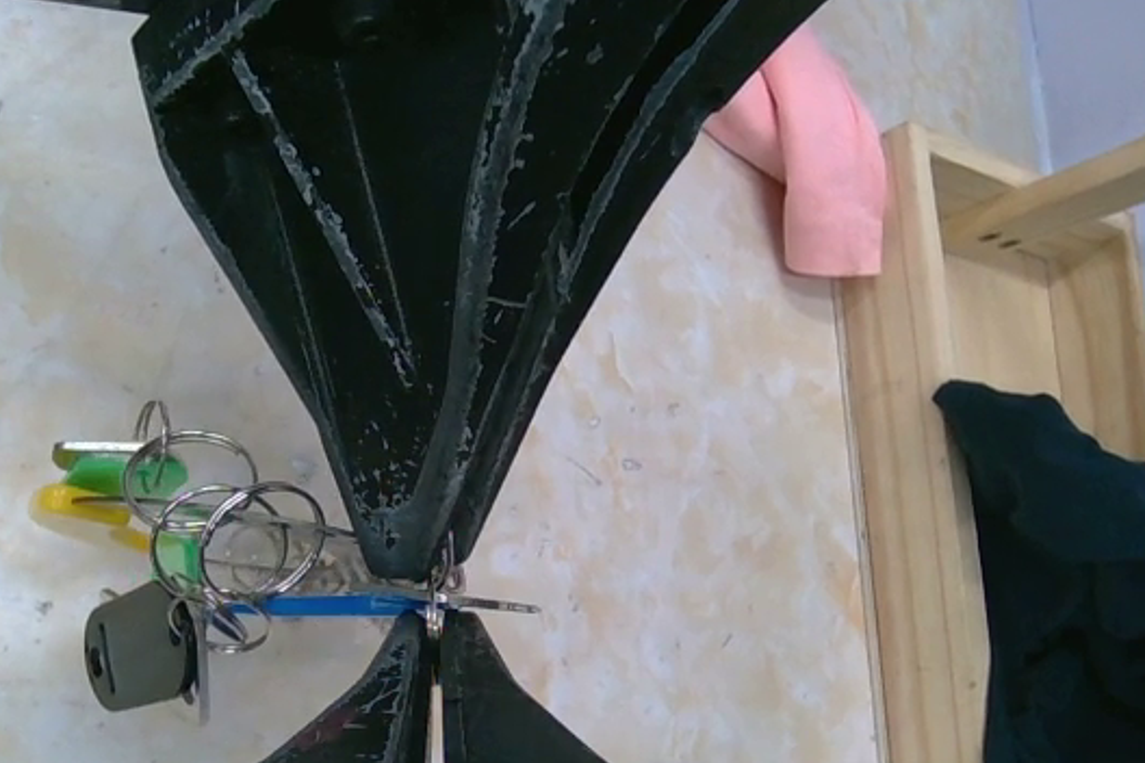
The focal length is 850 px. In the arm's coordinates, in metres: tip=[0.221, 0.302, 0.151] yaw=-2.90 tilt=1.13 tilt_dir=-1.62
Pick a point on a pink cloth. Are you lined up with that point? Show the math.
Pink cloth: at (796, 120)
Where the gripper would land if it went straight down: (217, 640)
Offset right in the image ≈ 0.244 m
Offset up in the image ≈ 0.245 m
Image right, in the arm's axes = (cos(yaw), sin(yaw)) = (cos(-2.90), sin(-2.90)) = (-0.971, -0.239)
Image up, in the arm's axes = (-sin(yaw), cos(yaw)) = (0.239, -0.971)
Move = offset right × image right + offset up × image up = 0.244 × (-0.971, -0.239) + 0.245 × (0.239, -0.971) = (-0.178, -0.296) m
New position = tip + move = (0.221, 0.302) + (-0.178, -0.296) = (0.043, 0.006) m
Length of the move = √((-0.178)² + (-0.296)²) = 0.345 m
Lined up (within 0.02 m)? 0.345 ≥ 0.02, so no
